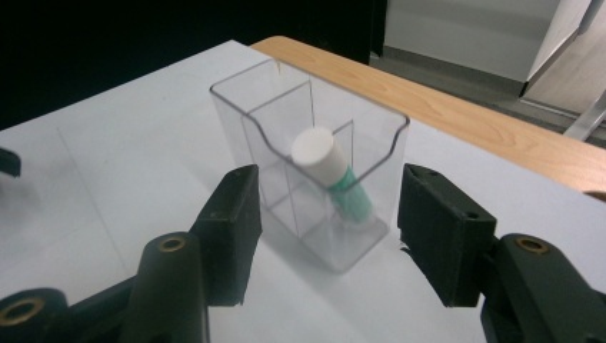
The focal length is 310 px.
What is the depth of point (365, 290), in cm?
20.4
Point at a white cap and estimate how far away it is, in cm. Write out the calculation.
Position in the image: (316, 152)
Edges: (307, 172), (333, 139)
Size in pixels = sqrt((333 - 307)**2 + (172 - 139)**2) = 42 px
True size ~ 2.3 cm
Depth = focal length * true size / size in pixels = 310 * 2.3 / 42 = 17.0 cm
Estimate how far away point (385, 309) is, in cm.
19.5
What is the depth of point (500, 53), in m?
1.435
